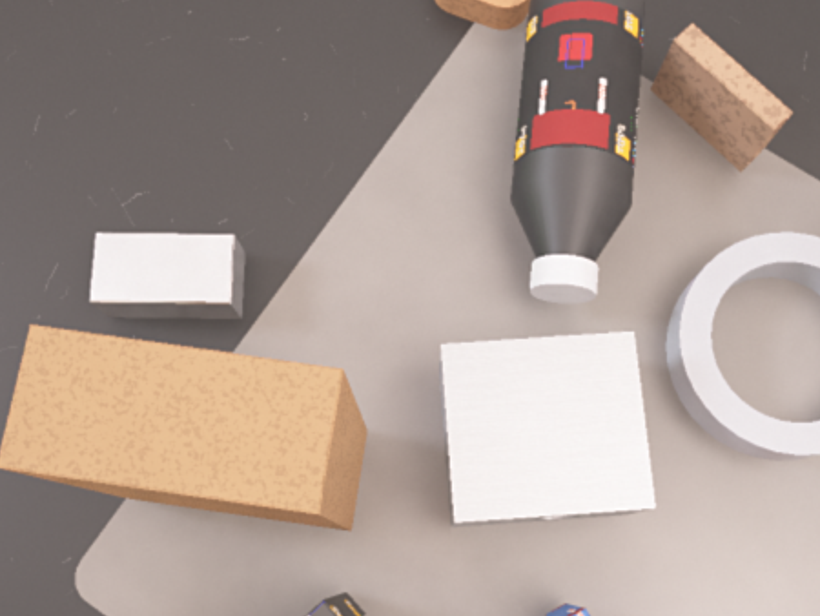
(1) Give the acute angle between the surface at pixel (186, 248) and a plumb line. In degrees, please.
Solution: 90
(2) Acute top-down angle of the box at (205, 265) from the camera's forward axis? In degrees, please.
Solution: 87
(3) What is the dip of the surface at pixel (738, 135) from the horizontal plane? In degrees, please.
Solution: 90
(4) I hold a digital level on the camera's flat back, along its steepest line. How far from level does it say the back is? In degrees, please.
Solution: 16
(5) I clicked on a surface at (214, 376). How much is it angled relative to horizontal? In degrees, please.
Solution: 0
